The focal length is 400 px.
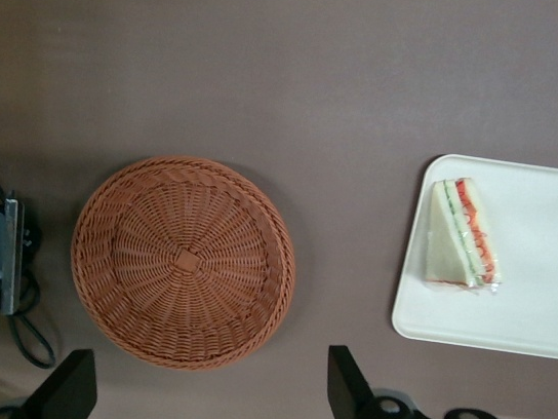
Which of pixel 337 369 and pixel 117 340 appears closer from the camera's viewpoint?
pixel 337 369

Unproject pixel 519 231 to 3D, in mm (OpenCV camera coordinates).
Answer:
(328, 30, 551)

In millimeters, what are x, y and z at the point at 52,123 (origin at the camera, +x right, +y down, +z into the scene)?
(-305, -115, 525)

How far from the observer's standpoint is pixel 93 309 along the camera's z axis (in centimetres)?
52.4

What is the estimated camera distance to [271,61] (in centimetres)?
50.7

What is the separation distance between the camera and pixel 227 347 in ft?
1.787

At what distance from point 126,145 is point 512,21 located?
50.8 centimetres

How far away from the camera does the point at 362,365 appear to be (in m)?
0.598

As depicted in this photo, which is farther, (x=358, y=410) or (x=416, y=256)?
(x=416, y=256)

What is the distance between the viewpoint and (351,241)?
0.557 meters

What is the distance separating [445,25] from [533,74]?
127mm

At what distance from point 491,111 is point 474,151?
0.174 ft

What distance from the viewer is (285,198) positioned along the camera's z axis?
54.4cm

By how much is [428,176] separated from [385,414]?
47.4 centimetres

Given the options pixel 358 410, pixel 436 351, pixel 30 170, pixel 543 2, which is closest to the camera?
pixel 358 410

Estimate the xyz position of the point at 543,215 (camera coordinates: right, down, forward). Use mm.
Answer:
(355, 8, 546)

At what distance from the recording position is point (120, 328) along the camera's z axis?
0.543 m

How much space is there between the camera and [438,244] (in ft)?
1.742

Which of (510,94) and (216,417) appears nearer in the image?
(510,94)

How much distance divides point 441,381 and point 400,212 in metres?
0.274

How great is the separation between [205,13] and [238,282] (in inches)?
13.92

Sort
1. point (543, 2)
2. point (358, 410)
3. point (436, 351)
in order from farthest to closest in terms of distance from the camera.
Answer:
point (436, 351), point (543, 2), point (358, 410)

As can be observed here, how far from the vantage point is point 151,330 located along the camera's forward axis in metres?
0.565
